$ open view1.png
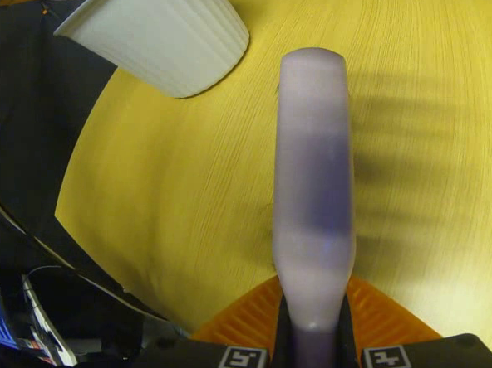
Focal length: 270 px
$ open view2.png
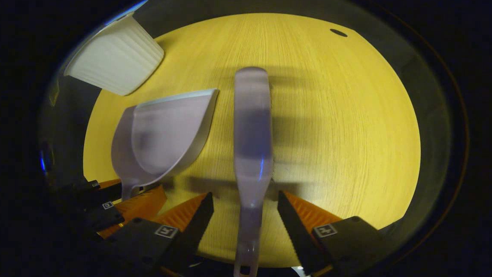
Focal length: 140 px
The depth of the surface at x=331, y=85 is 16.7 centimeters.
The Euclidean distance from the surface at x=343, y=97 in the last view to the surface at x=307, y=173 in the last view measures 14.1 centimeters.
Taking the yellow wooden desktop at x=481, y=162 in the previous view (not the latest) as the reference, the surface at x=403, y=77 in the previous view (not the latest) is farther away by 4.6 centimeters.
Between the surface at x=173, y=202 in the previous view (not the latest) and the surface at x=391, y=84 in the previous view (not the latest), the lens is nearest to the surface at x=391, y=84 in the previous view (not the latest).
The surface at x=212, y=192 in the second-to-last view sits 25.9 centimeters from the camera.
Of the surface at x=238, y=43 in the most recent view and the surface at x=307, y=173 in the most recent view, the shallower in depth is the surface at x=307, y=173 in the most recent view.
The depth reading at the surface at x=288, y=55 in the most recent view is 18.6 centimeters.
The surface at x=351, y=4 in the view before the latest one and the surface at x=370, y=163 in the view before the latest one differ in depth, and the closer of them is the surface at x=370, y=163 in the view before the latest one.
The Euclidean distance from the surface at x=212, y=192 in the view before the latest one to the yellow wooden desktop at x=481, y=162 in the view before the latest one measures 24.3 centimeters.
